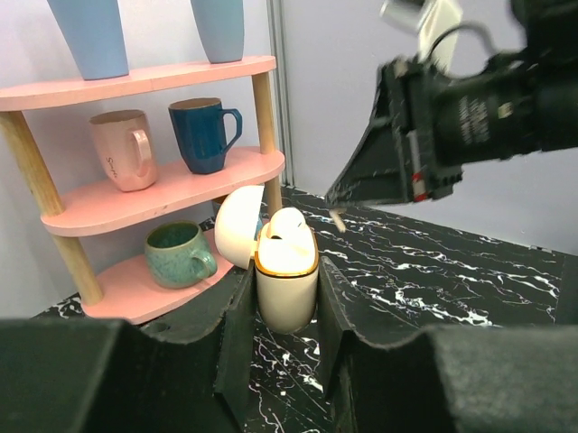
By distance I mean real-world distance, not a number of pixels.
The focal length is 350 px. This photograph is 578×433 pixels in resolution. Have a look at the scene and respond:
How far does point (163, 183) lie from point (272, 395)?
357 millimetres

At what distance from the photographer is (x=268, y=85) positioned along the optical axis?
59.7cm

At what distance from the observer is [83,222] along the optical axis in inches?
18.48

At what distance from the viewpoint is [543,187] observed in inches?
26.57

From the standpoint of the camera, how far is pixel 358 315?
84 mm

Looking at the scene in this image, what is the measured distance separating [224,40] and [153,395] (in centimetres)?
56.5

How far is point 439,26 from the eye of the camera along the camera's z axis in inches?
9.71

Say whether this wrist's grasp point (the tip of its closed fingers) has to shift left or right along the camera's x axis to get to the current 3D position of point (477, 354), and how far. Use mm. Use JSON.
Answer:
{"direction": "right", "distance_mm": 19}

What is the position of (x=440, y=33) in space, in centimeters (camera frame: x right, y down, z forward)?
(10.8, -13.4, 25.0)

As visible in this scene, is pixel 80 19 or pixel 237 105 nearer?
pixel 80 19

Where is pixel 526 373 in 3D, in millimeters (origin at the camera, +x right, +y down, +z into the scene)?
(21, 14, 31)

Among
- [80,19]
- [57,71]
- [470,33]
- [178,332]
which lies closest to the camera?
[178,332]

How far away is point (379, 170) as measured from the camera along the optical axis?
0.893ft

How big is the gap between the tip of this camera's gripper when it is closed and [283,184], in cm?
92.7

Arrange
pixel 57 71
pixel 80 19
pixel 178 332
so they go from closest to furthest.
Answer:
pixel 178 332 → pixel 80 19 → pixel 57 71

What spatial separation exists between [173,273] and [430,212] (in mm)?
592

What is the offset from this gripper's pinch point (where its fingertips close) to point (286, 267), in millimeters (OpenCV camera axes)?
(1, -4, -33)

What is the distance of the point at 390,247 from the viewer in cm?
70.2

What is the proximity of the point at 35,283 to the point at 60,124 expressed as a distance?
272 mm

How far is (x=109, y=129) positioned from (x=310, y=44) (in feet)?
1.814

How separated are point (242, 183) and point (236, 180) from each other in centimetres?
1.1

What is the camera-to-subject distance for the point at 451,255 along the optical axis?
663mm

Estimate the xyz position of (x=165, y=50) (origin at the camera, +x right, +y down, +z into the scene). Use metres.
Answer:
(-0.239, -0.324, 0.669)

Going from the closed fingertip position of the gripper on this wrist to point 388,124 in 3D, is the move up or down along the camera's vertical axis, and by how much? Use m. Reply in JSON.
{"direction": "up", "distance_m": 0.089}

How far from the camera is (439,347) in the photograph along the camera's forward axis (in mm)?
33

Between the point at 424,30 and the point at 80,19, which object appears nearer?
the point at 424,30
